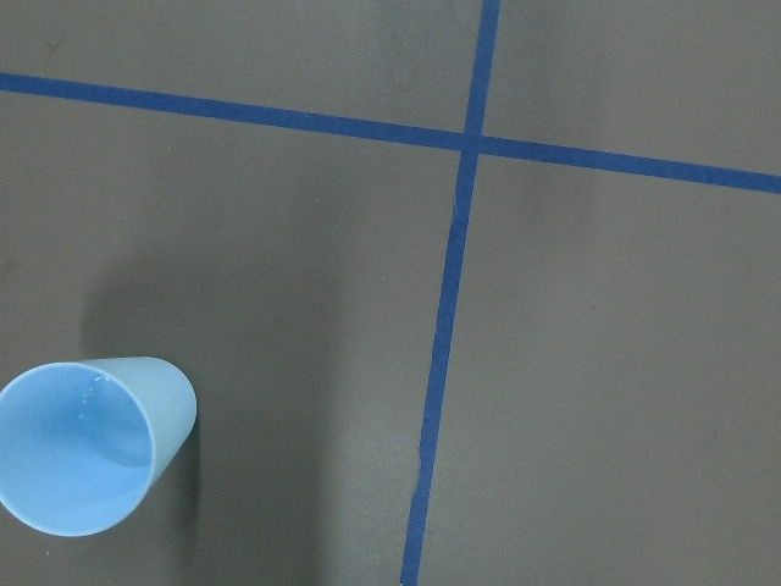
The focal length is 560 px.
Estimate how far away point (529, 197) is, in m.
0.324
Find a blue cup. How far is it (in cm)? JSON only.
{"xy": [90, 427], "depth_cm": 30.9}
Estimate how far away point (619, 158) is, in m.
0.323
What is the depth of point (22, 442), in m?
0.262
